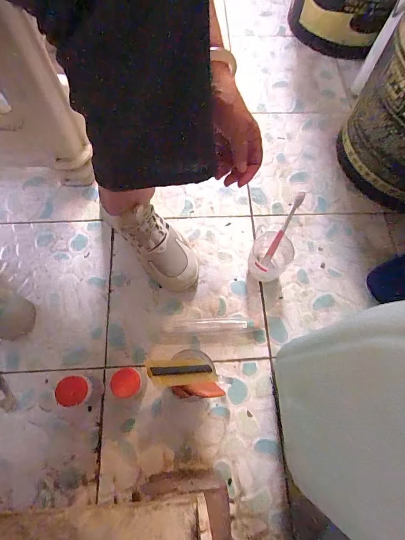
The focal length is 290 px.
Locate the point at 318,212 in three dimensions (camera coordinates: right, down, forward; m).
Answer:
(0.259, -0.128, 0.654)

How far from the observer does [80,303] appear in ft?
1.863

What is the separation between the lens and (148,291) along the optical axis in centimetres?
57.9

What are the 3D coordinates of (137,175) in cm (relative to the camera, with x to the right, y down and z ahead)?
(-9.5, -13.9, 43.3)

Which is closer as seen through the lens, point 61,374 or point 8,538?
point 8,538

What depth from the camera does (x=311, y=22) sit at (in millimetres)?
758

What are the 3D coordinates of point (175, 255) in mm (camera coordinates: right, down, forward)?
(-51, -27, 554)

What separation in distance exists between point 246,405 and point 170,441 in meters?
0.141

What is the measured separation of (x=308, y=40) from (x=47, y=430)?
110.3cm

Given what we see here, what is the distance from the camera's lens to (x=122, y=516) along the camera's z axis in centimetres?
34.4

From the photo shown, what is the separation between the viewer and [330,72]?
76.1cm

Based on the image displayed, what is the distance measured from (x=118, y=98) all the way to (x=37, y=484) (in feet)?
1.875

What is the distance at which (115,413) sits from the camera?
504mm

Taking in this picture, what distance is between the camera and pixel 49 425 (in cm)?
49.5

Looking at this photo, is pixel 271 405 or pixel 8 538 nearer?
pixel 8 538

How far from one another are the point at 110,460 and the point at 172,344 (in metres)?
0.208

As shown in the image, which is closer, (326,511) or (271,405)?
(326,511)

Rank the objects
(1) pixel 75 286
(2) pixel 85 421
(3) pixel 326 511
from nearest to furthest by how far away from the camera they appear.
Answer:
1. (3) pixel 326 511
2. (2) pixel 85 421
3. (1) pixel 75 286

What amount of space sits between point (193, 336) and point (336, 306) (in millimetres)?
285

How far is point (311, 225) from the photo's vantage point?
636 mm

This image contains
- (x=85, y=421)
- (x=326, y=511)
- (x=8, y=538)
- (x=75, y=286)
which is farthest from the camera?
(x=75, y=286)

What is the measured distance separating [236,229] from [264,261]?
11.0cm

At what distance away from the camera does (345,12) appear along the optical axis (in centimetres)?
70.6
